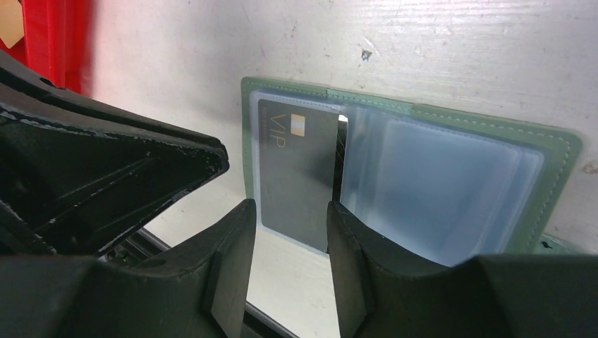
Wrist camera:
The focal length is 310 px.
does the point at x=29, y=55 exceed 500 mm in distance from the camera no
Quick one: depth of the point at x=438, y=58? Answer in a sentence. Looking through the camera, the point at x=438, y=58 is about 122 mm away.
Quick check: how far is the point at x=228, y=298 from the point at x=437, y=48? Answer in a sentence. Measured in 3D, the distance from the point at x=228, y=298 to the point at x=437, y=48 is 119 mm.
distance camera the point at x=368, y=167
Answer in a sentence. The depth of the point at x=368, y=167 is 153 mm.
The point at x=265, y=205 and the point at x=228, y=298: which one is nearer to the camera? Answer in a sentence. The point at x=265, y=205 and the point at x=228, y=298 differ in depth, and the closer of them is the point at x=228, y=298.
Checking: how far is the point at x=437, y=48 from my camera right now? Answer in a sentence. The z-distance from the camera to the point at x=437, y=48 is 121 mm.
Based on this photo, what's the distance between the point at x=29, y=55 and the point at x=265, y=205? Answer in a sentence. Measured point to point, the point at x=29, y=55 and the point at x=265, y=205 are 254 mm apart.
